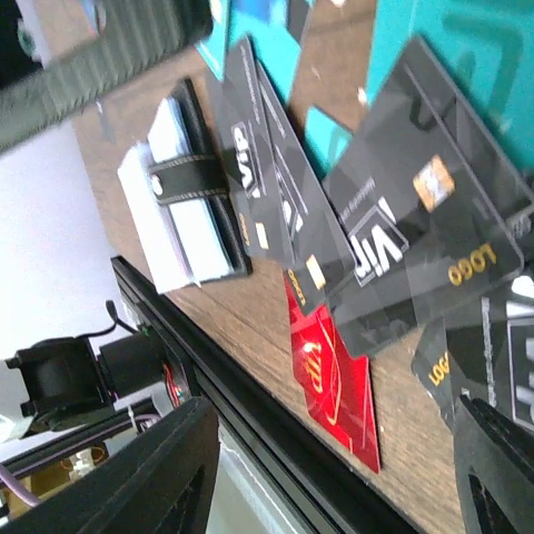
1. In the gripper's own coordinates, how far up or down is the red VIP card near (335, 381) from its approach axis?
down 5.0 cm
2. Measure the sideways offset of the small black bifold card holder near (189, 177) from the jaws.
left 6.9 cm
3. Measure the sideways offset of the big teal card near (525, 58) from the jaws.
right 3.4 cm
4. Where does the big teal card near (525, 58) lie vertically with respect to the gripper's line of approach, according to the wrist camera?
up 7.3 cm
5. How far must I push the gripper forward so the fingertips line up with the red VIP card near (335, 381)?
7.4 cm
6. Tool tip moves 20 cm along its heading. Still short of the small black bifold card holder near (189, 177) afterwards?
no
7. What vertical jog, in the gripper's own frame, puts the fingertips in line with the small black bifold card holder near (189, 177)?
up 2.4 cm
